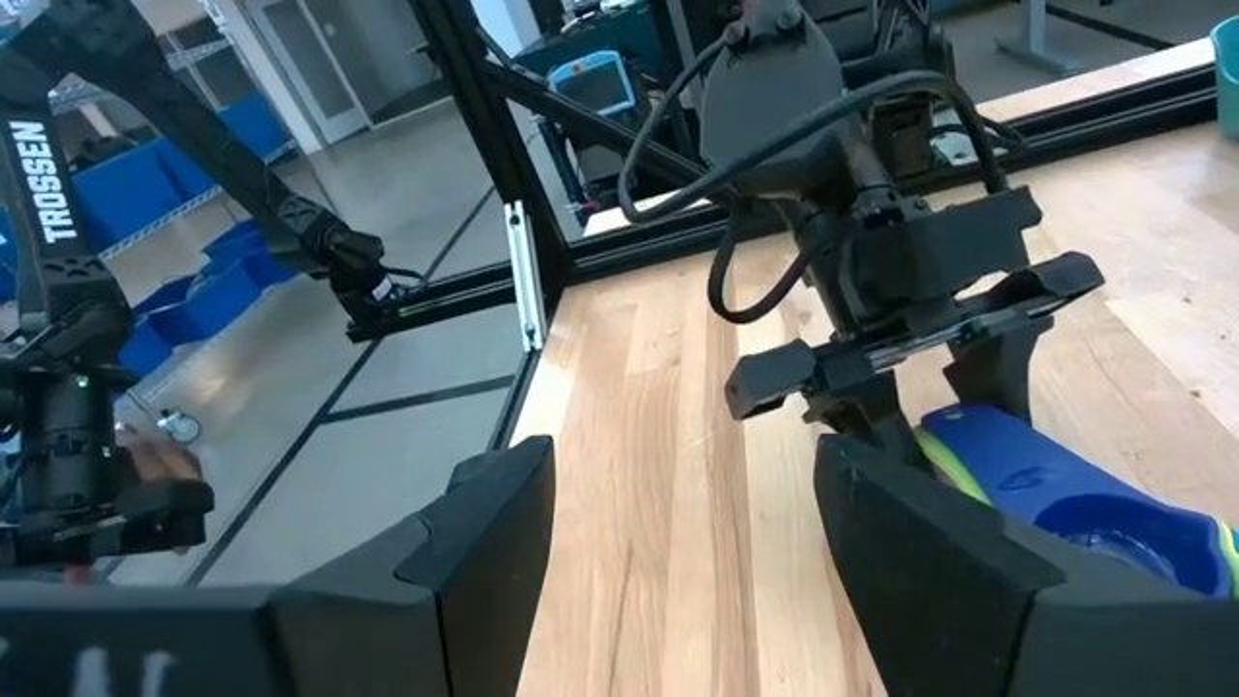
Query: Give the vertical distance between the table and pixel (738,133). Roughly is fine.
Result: 0.20 meters
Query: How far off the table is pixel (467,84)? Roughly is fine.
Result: 0.21 meters
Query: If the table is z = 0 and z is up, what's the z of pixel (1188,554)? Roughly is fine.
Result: 0.06 meters
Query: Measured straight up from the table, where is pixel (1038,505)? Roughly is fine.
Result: 0.07 meters
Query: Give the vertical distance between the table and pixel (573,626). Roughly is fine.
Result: 0.00 meters
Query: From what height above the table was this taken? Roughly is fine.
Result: 0.29 meters
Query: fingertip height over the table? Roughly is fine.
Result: 0.21 meters
